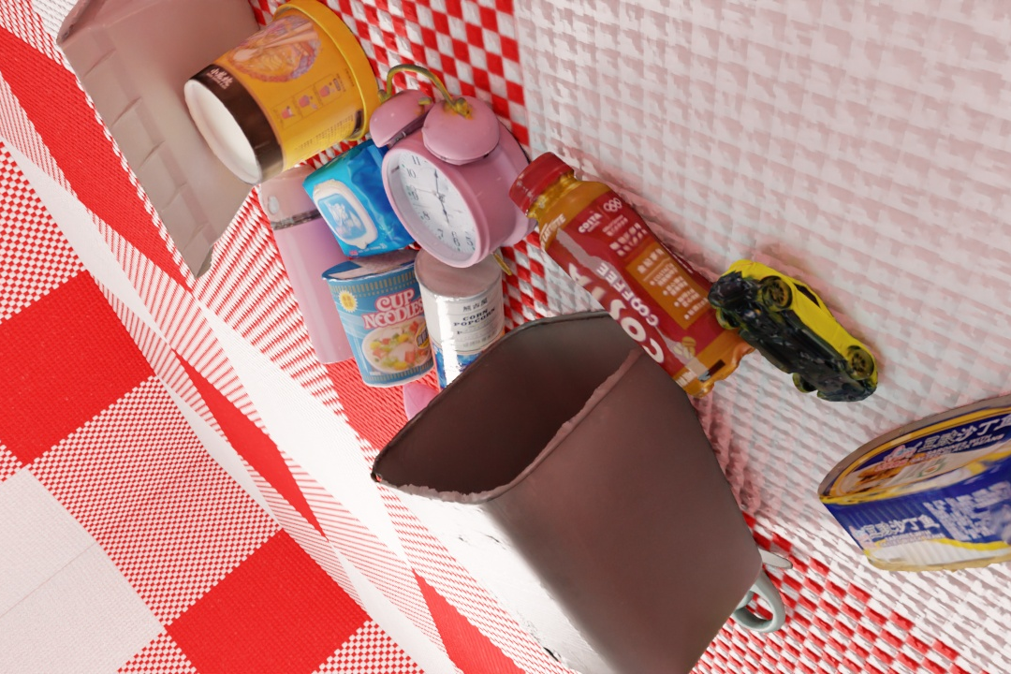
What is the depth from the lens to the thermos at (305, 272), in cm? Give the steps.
Edges: (282, 172), (350, 359)
Physical size parallel to the image plane ≈ 20.5 cm
Size in pixels = √((350 − 282)² + (359 − 172)²) = 199 px
Focal length ≈ 860 px
Distance from the camera = focal length × physical size ÷ size in pixels = 860 × 20.5 ÷ 199 = 88.6 cm
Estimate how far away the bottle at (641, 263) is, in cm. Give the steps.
Edges: (526, 166), (733, 372)
Physical size parallel to the image plane ≈ 18.1 cm
Size in pixels = √((733 − 526)² + (372 − 166)²) = 292 px
Distance from the camera = focal length × physical size ÷ size in pixels = 860 × 18.1 ÷ 292 = 53.3 cm
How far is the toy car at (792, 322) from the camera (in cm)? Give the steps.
Edges: (724, 272), (872, 393)
Physical size parallel to the image plane ≈ 10.6 cm
Size in pixels = √((872 − 724)² + (393 − 272)²) = 191 px
Distance from the camera = focal length × physical size ÷ size in pixels = 860 × 10.6 ÷ 191 = 47.7 cm
